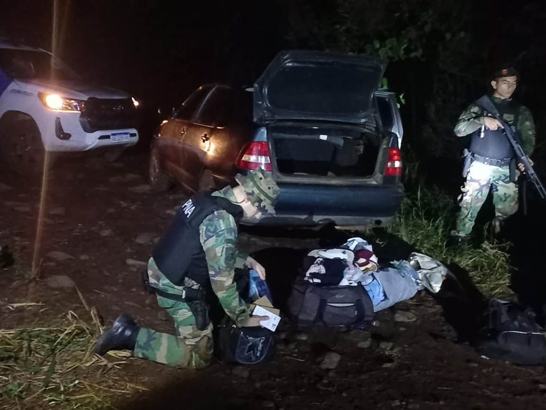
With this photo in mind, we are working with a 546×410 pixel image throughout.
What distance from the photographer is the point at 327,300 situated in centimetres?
489

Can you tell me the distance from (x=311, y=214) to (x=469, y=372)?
2.00m

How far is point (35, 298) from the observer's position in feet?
16.0

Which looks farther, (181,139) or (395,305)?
(181,139)

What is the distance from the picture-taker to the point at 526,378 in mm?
4479

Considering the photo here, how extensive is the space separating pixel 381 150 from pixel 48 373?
3466 mm

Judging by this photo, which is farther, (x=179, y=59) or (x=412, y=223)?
(x=179, y=59)

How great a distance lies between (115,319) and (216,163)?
2.10m

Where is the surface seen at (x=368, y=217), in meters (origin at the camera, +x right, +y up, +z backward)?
(0.81, -0.11, -6.22)

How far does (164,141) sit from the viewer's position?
7.75m

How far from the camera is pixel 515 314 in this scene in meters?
4.73

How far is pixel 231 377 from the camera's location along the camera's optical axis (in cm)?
421

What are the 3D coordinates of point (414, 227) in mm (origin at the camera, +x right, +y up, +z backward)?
(1299, -206, -6777)

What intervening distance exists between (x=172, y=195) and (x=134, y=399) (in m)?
4.51

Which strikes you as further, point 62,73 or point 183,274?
point 62,73

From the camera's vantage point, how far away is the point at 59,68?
919cm

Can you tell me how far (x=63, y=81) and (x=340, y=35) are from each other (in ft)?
12.2

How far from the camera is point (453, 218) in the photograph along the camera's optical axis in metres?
6.93

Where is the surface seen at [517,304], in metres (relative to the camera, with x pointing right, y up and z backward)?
(1.80, -0.73, -5.48)

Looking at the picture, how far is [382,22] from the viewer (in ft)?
30.5

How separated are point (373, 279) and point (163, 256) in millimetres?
1783

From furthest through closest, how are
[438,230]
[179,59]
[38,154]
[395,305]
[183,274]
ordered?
[179,59]
[38,154]
[438,230]
[395,305]
[183,274]

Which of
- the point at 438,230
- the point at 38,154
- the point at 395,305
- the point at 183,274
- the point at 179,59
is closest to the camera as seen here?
the point at 183,274
